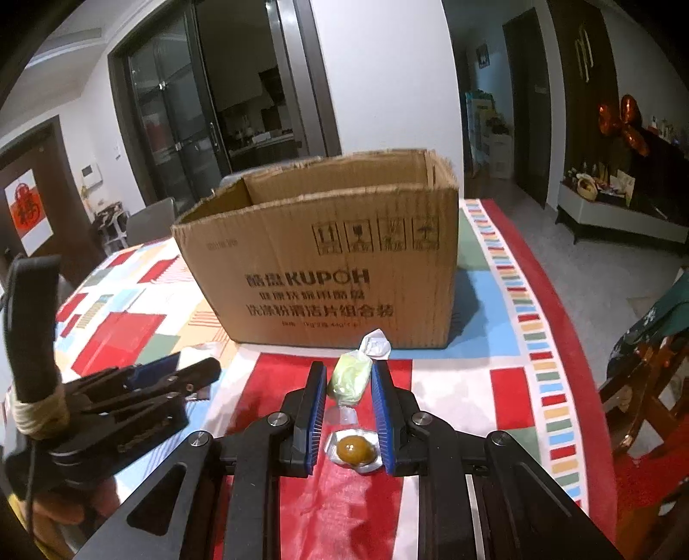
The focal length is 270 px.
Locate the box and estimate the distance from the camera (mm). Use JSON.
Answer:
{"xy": [327, 267], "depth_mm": 188}

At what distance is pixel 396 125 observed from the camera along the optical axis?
40.14 inches

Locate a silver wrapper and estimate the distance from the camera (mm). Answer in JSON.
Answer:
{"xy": [333, 449], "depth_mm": 174}

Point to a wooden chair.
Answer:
(642, 388)

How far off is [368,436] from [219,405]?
0.149 meters

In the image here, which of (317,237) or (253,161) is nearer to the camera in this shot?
(317,237)

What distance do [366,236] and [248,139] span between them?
12.729 ft

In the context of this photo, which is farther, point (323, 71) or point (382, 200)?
point (323, 71)

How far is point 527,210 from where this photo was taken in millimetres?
1976

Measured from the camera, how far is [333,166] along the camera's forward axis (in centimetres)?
26.9

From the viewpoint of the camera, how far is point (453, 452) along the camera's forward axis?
6.0 cm

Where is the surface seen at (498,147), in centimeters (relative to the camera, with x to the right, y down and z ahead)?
(182.3, -180.8, 247.6)

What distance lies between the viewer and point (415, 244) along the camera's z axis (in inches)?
6.45

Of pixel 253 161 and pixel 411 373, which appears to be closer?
pixel 411 373

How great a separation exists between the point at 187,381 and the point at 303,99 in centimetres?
150.5

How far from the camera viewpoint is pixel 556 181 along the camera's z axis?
1.643 m

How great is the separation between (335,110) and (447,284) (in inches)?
47.66

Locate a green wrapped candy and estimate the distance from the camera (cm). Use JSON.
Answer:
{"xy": [350, 379], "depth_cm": 11.8}

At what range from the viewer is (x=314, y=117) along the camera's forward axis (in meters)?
1.153

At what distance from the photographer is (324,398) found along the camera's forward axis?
0.343 feet

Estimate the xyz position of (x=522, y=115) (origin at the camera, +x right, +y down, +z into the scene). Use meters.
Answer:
(1.933, -2.010, 1.946)
